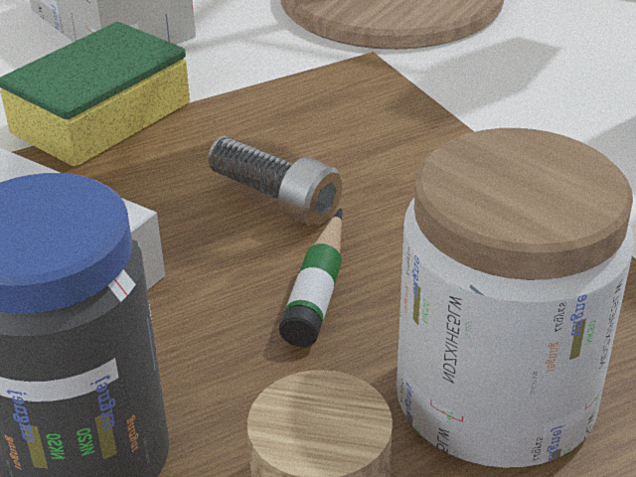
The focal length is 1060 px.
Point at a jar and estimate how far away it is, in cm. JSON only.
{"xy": [511, 293], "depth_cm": 34.5}
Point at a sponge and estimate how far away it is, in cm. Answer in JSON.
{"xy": [94, 91], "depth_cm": 55.9}
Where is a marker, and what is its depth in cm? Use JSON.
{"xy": [313, 287], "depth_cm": 46.0}
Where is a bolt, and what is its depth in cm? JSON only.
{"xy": [276, 178], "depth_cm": 51.9}
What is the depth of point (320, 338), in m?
0.46
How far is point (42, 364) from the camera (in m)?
0.33
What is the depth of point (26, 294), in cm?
31.6
